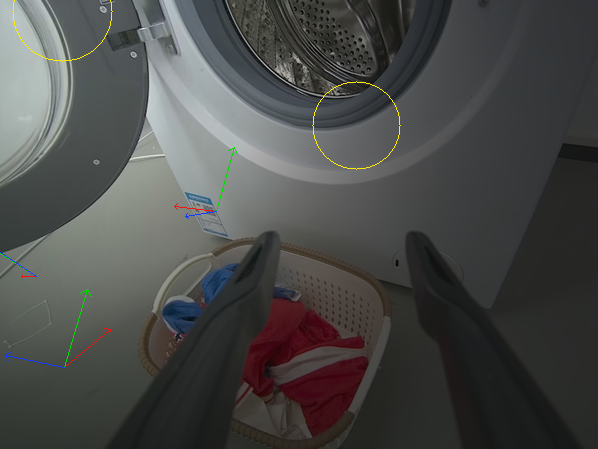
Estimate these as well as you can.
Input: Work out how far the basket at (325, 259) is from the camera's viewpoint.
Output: 48.9 cm.
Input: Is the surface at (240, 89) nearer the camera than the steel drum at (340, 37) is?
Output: Yes.
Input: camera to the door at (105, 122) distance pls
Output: 46.0 cm.
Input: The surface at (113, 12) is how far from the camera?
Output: 41.3 cm.
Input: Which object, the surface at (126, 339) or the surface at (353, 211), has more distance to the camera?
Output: The surface at (126, 339).
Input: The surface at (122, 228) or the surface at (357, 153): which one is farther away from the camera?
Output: The surface at (122, 228).
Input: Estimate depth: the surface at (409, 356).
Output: 51.1 cm.
